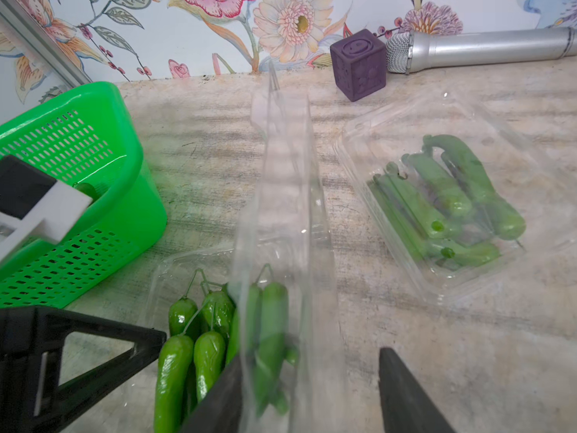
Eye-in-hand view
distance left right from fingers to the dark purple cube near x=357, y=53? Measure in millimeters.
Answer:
From here, 54 millimeters to the right.
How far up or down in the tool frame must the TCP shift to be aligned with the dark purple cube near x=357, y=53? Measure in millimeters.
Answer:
The gripper should go 120 millimeters up.
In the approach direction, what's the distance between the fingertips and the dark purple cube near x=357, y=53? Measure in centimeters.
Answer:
I'd say 33.5 centimeters.
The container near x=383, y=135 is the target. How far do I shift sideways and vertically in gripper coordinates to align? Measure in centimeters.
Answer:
Move the gripper 8.6 centimeters to the right and 3.1 centimeters up.
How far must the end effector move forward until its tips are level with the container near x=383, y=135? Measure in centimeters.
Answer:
About 28.2 centimeters along the axis.
